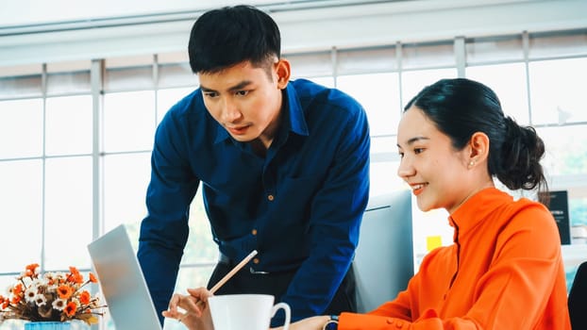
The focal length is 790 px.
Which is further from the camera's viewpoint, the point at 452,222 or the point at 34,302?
the point at 34,302

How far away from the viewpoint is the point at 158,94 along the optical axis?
6.84 m

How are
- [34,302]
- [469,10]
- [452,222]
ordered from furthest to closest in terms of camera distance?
[469,10] > [34,302] > [452,222]

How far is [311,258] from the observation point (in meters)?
1.66

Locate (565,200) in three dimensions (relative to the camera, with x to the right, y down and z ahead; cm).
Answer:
(166, 22, 479)

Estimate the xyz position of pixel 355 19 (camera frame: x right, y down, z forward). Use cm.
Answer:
(50, -119, 641)

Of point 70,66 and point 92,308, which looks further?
point 70,66

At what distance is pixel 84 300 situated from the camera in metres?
2.04

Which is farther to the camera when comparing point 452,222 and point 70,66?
point 70,66

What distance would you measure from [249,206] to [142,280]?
0.74m

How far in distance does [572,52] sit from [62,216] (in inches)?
176

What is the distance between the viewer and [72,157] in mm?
6902

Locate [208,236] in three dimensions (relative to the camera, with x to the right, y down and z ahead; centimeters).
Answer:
(-73, 61, 676)

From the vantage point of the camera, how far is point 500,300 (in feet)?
3.86

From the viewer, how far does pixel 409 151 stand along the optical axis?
4.74 feet

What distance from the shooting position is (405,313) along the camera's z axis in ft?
5.07

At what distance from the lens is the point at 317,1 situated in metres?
6.24

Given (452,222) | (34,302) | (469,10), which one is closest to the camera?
(452,222)

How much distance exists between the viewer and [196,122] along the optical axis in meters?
1.83

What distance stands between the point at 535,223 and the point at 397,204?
1.62ft

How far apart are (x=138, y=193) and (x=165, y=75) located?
3.44 ft

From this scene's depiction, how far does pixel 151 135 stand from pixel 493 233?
18.9 ft

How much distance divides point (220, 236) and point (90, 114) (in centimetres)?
529
